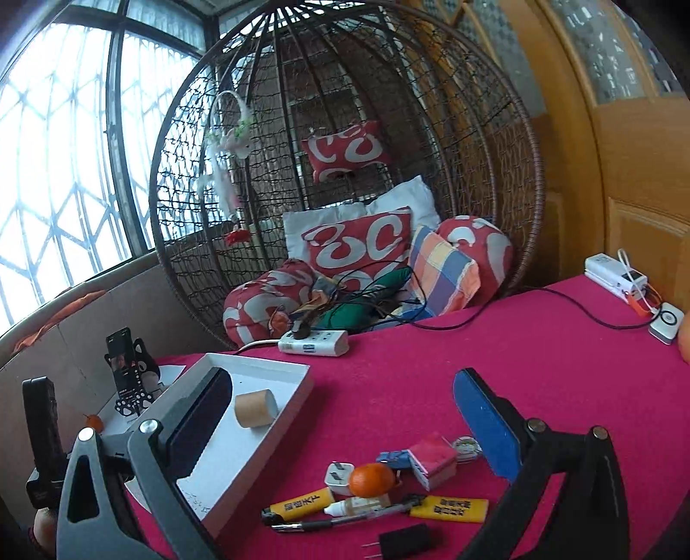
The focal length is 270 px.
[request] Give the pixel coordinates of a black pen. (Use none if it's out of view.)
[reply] (341, 519)
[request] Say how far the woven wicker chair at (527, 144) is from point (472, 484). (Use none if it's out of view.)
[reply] Best guess: 61.6 cm.
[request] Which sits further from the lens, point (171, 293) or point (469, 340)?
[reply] Point (171, 293) is further.
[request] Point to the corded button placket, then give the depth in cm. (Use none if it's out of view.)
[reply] none
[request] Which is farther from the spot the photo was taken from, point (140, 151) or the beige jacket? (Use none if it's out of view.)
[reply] none
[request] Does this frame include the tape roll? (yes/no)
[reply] Yes.
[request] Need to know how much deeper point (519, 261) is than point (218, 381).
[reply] The gap is 35.2 cm.
